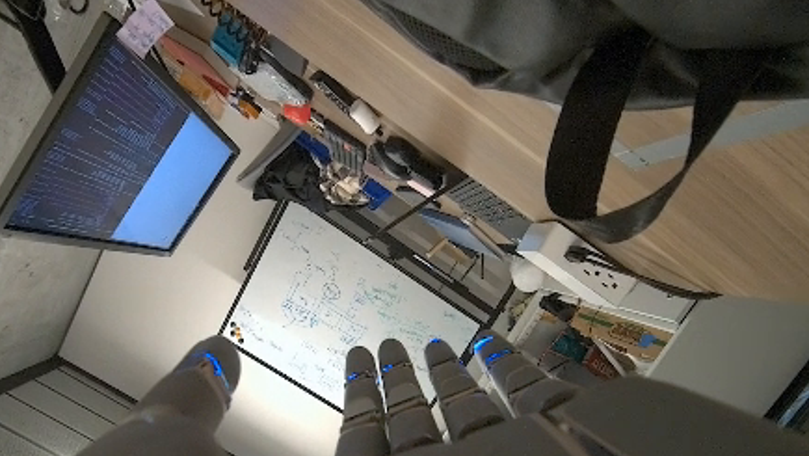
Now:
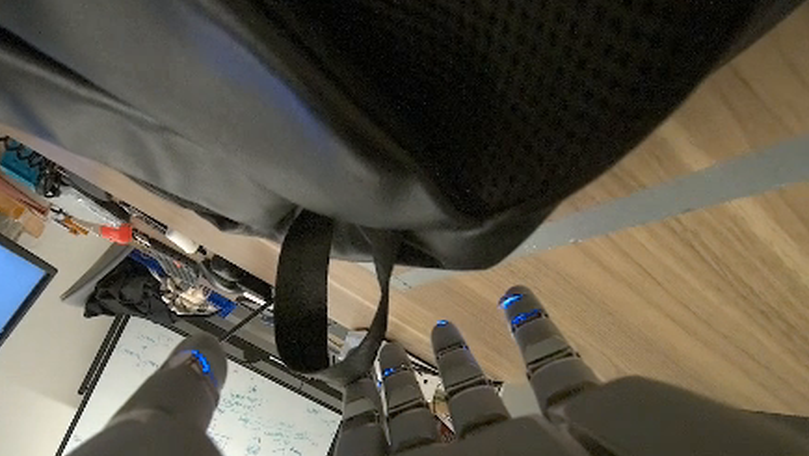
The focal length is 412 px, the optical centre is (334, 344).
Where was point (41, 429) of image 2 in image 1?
[214, 296]
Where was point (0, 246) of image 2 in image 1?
[204, 124]
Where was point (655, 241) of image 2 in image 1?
out of view
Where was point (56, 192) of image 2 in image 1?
[254, 68]
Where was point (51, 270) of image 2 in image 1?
[235, 150]
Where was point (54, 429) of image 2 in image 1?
[223, 300]
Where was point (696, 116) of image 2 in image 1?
out of view
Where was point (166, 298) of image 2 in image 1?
[323, 186]
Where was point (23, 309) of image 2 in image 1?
[213, 186]
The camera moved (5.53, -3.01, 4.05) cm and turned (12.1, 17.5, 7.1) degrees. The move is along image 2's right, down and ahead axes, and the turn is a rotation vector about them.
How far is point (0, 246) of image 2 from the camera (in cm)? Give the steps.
In image 1: (204, 124)
Lens distortion: small, but non-square pixels can throw off triangulation
Depth: about 86.1 cm
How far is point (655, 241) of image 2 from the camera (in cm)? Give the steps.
In image 1: out of view, so can't triangulate
Depth: about 18.4 cm
